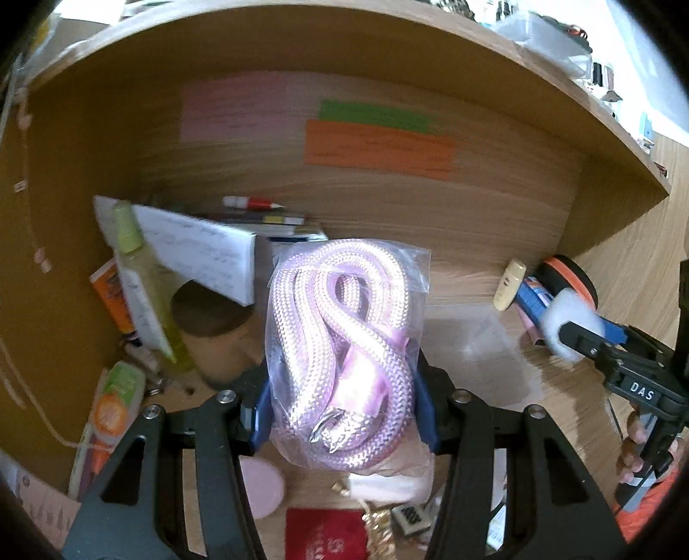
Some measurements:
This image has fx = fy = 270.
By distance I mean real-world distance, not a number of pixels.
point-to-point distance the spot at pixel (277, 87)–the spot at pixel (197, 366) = 34.0cm
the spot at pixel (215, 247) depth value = 18.1cm
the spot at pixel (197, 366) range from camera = 24.2cm
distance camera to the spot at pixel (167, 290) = 22.9cm
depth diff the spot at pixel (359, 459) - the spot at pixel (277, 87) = -17.5cm
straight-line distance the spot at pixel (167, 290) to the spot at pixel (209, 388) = 12.4cm
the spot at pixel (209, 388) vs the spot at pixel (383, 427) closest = the spot at pixel (383, 427)
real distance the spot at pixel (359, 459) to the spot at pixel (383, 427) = 1.6cm
